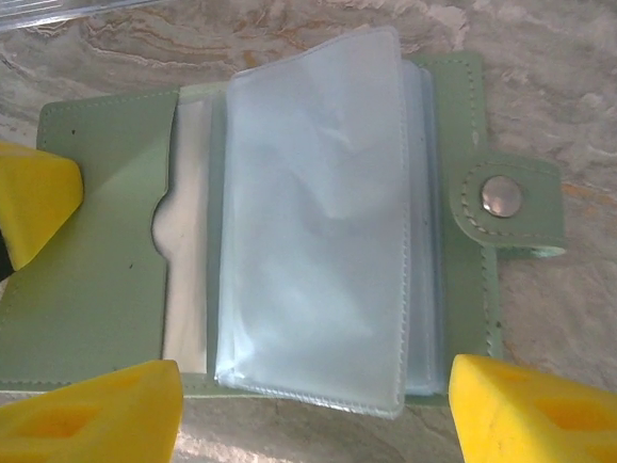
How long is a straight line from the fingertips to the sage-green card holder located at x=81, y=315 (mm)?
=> Approximately 91 mm.
